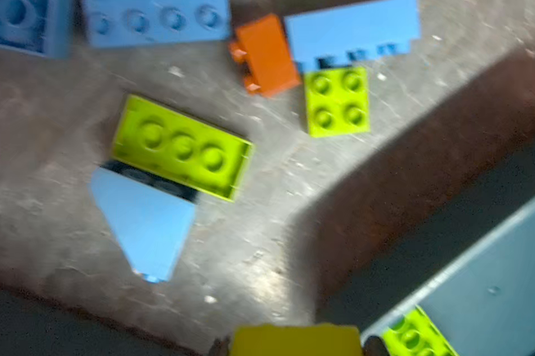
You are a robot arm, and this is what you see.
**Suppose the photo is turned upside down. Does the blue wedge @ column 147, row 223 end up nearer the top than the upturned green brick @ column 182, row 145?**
yes

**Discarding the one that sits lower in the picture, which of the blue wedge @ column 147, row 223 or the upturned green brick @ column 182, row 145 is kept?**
the upturned green brick

